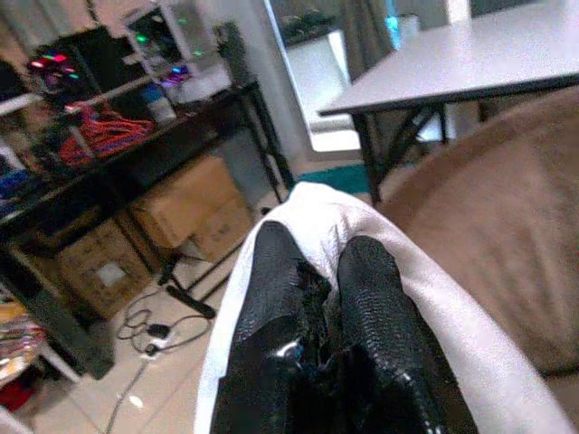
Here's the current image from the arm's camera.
Q: Please compare the point at 352,14 and the point at 403,316 and say which is nearer to the camera.
A: the point at 403,316
Q: Find which of the point at 521,267 and the point at 62,147 lies farther from the camera.
A: the point at 62,147
Q: What depth would a depth sensor at the camera report for the point at 143,374 (mm)?
A: ~1271mm
Q: Which is further into the scene, the point at 358,326 or the point at 507,201?
A: the point at 507,201
Q: Please estimate how far the point at 352,14 lies from the point at 143,374. I need it in mm.
A: ~1554mm
Q: Measure the point at 507,201 to the point at 62,147, straight line. I need it in mm.
A: ~1344mm
